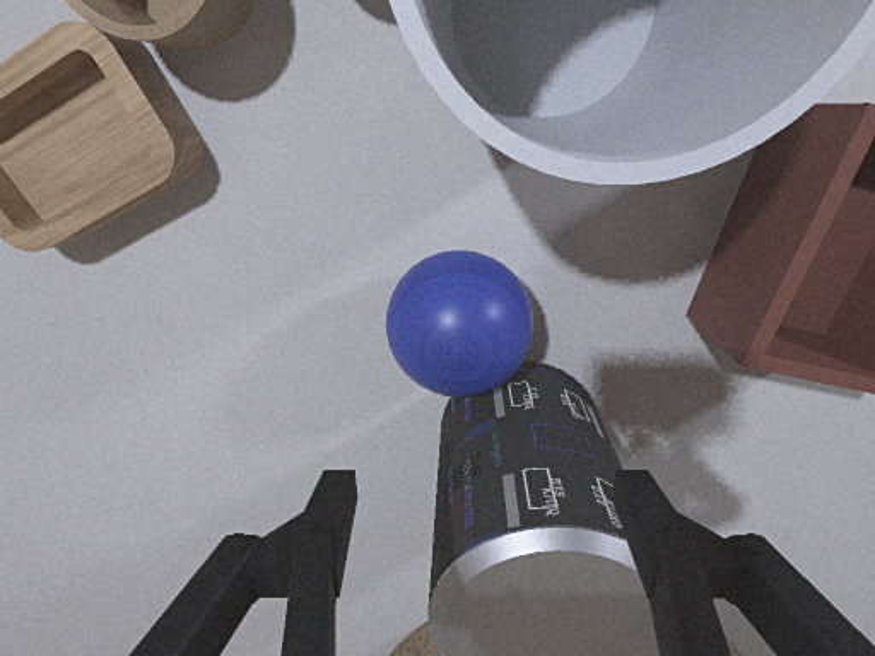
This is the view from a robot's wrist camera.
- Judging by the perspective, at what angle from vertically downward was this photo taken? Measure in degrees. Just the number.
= 23
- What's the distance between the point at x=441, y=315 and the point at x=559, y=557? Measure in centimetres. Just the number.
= 8.1
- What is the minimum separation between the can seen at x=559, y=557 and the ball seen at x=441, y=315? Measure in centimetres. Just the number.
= 0.5
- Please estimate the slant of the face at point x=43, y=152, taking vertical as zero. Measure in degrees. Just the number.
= 90
